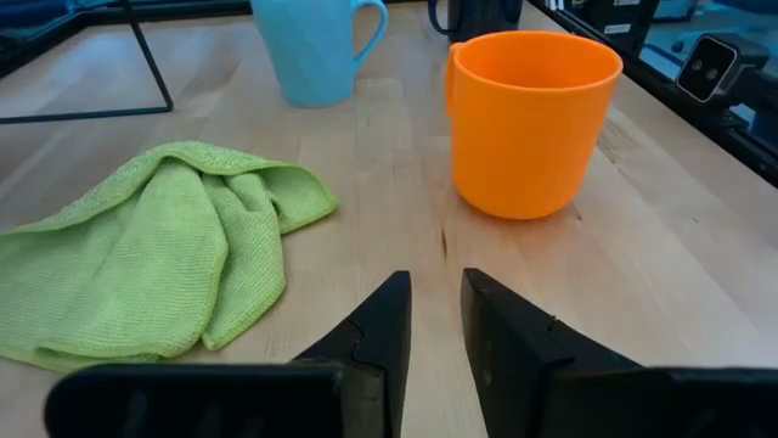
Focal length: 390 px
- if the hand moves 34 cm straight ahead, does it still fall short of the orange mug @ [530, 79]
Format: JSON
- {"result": false}
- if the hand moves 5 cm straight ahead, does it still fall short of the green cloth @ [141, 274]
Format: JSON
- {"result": true}
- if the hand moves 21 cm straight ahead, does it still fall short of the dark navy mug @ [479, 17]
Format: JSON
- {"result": true}
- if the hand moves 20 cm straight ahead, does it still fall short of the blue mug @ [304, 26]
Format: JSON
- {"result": true}
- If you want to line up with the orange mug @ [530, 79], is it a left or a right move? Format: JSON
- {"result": "right"}
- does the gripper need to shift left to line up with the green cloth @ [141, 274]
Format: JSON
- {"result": true}
